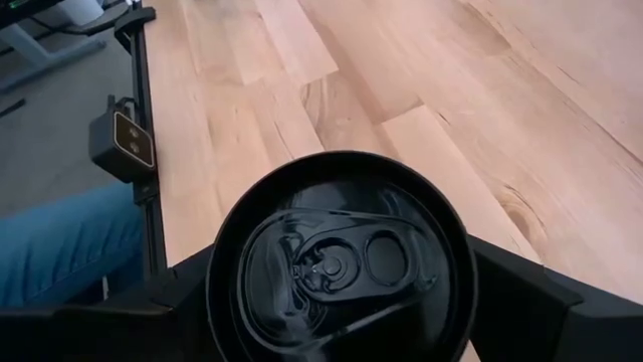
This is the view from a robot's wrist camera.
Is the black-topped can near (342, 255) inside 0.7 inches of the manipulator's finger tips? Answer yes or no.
No
